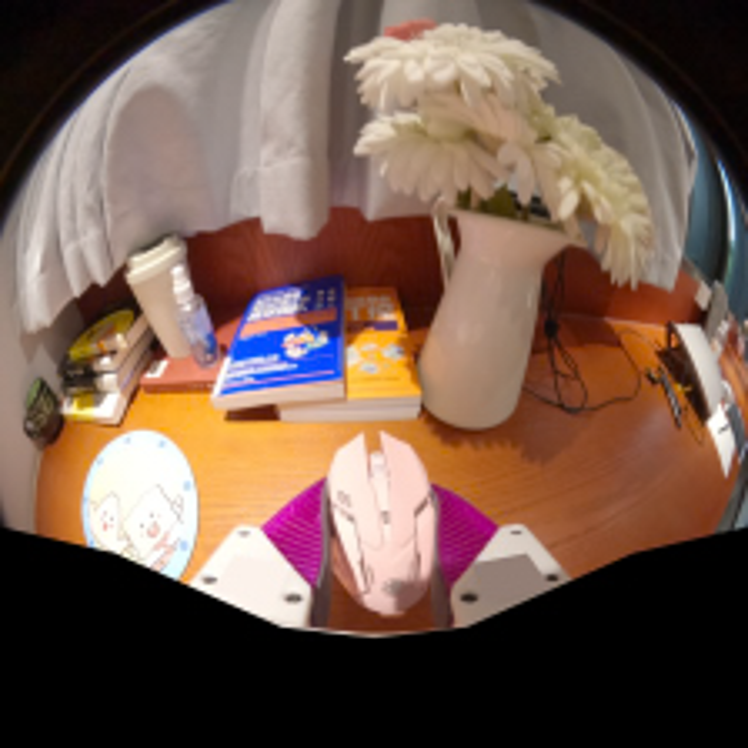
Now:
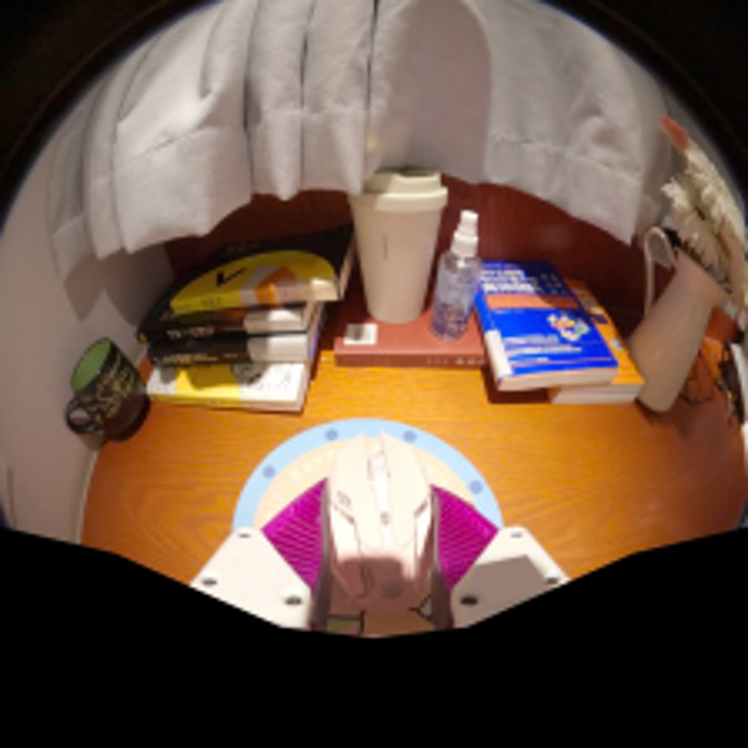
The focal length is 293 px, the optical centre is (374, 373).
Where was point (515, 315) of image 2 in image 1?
[256, 339]
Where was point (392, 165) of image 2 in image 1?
[144, 243]
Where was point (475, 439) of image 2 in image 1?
[202, 449]
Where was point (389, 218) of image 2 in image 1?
[140, 286]
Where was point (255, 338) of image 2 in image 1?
[98, 376]
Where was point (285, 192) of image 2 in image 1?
[77, 293]
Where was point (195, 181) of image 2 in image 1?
[41, 302]
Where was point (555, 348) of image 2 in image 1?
[269, 368]
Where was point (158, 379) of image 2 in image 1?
[66, 403]
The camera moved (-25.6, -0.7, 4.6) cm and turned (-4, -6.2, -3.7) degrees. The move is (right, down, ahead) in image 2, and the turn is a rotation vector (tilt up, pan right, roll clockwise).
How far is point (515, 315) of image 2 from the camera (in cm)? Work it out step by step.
In image 1: (256, 339)
Lens distortion: too large to triangulate
Depth: about 29.0 cm
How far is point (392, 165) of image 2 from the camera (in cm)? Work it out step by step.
In image 1: (144, 243)
Lens distortion: too large to triangulate
Depth: about 20.6 cm
